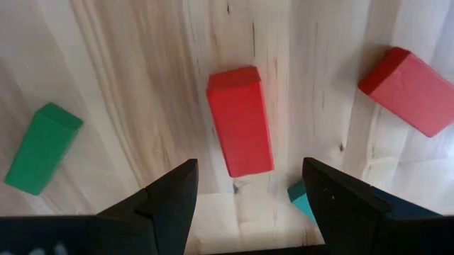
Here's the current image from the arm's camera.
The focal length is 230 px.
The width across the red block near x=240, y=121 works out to 1.1 inches.
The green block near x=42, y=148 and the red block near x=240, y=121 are 5.5 inches apart.
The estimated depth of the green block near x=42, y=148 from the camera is 6.3 inches.
